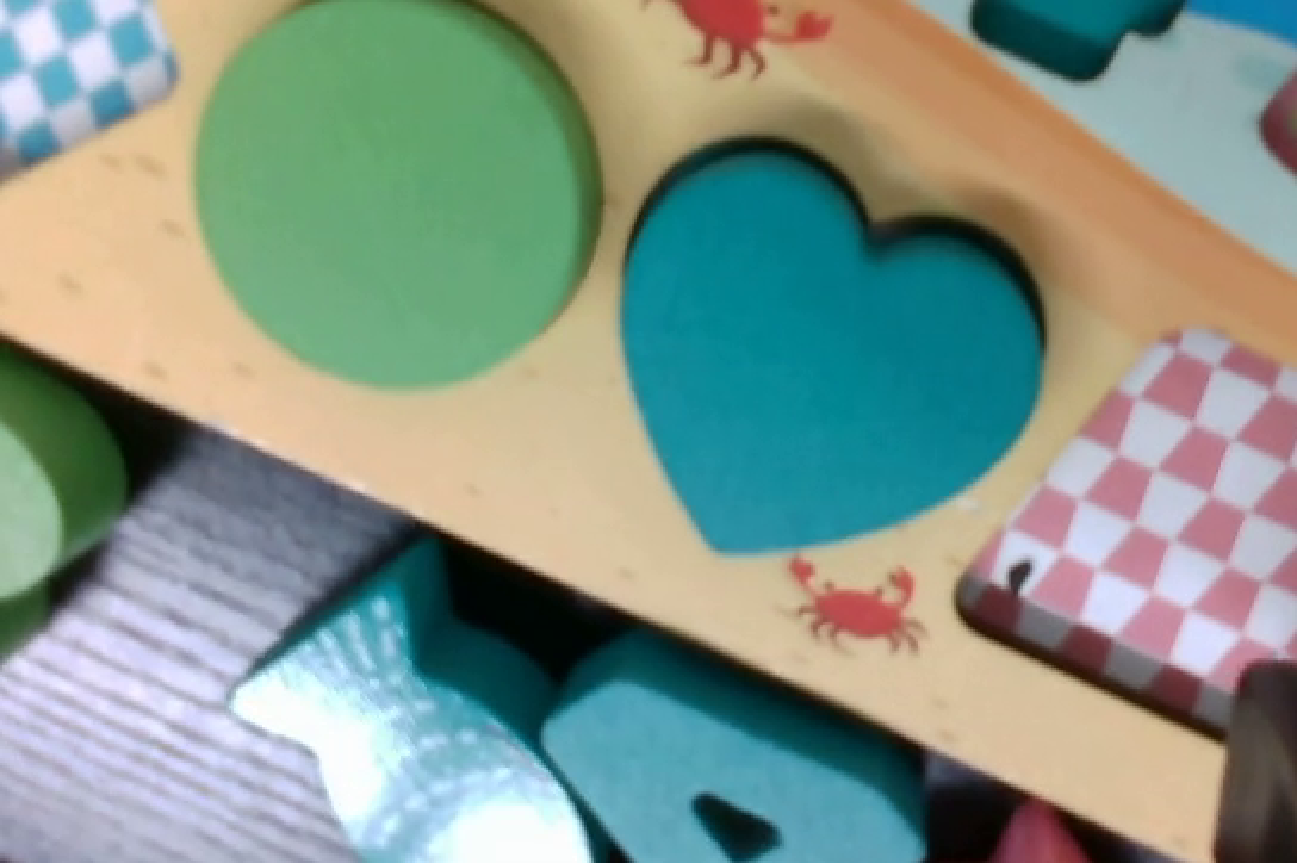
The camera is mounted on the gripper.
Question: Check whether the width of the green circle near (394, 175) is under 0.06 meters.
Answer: yes

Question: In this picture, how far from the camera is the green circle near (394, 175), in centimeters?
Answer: I'd estimate 12.1 centimeters.

